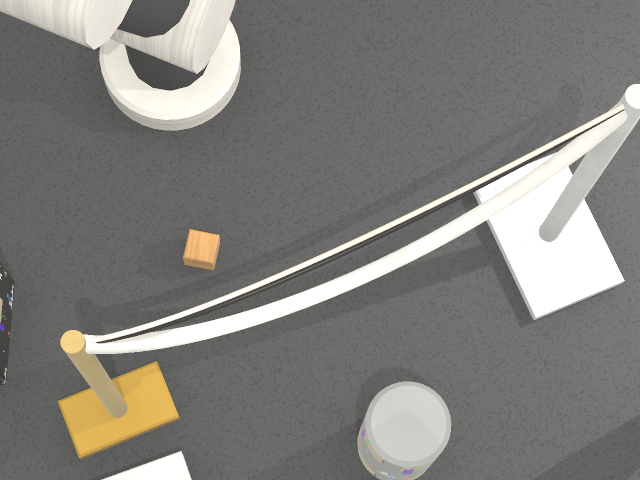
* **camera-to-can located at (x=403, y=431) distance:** 1.09 m
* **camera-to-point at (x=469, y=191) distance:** 0.99 m
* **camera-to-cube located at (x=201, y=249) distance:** 1.22 m
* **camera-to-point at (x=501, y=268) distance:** 1.25 m
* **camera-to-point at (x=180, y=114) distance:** 1.25 m
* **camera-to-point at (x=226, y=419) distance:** 1.21 m
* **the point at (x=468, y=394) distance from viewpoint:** 1.22 m
